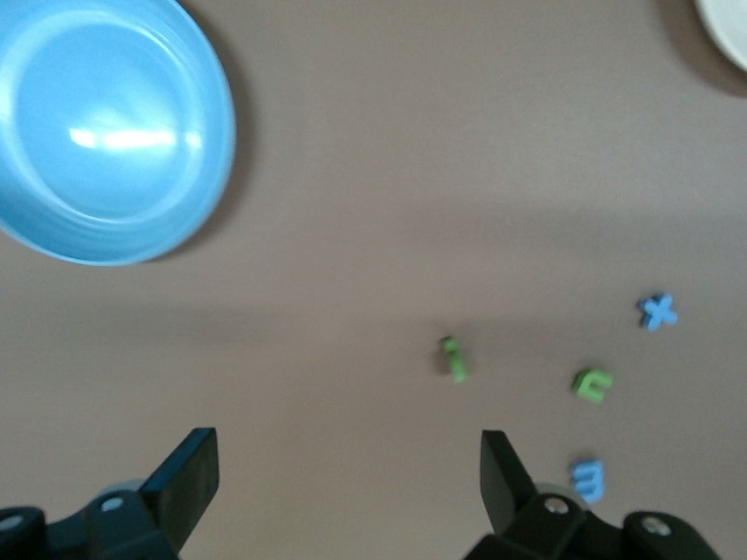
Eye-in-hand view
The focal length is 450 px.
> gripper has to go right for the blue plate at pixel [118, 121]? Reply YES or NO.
NO
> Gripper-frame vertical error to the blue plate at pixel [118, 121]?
6.5 inches up
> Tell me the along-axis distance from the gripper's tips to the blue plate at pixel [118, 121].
~6.6 inches
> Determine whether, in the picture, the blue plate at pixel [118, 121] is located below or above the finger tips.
above
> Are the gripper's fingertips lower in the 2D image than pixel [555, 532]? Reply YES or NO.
NO
